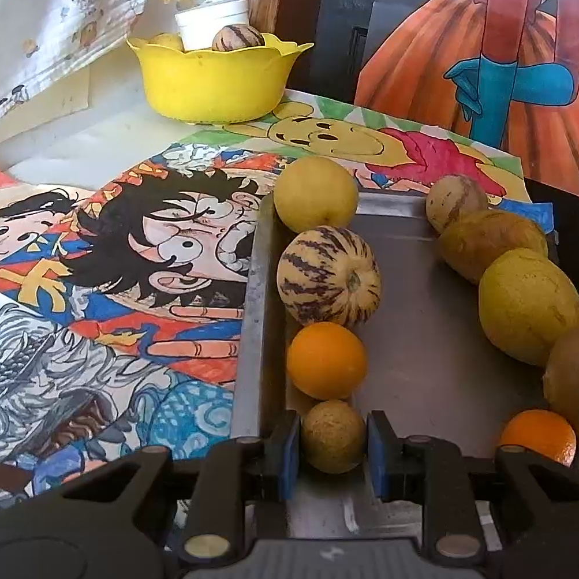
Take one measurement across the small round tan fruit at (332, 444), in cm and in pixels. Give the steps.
True size ≈ 2.6 cm
Edges: (332, 400), (332, 474)
Size in pixels = 474 - 400 = 74 px
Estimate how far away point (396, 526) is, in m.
0.145
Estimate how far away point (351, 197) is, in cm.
26.9
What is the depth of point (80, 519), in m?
0.060
